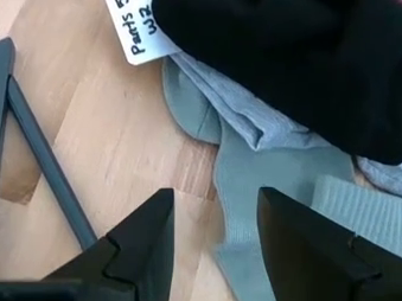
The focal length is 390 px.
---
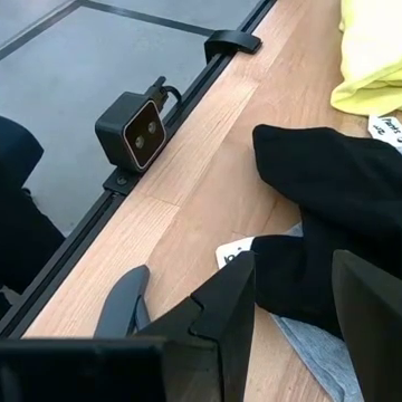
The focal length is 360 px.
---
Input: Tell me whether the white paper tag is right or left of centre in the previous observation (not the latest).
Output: Left
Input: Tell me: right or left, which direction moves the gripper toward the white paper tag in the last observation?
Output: Right
